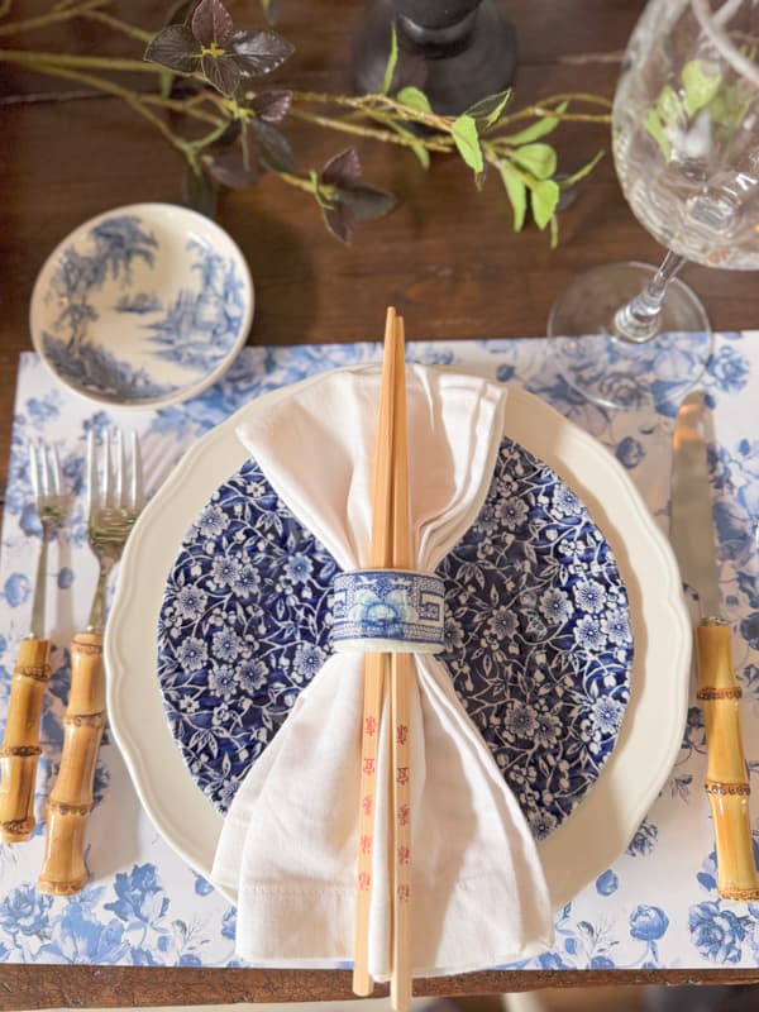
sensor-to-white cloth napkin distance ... 52.5cm.
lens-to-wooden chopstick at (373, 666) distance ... 51.3cm.
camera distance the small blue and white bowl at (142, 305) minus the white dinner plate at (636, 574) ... 10.1cm.
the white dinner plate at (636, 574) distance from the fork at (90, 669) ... 24.9cm.
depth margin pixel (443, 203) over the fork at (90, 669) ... 10.1cm.
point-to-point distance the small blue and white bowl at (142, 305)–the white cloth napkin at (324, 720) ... 25.6cm.
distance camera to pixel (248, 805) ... 52.2cm.
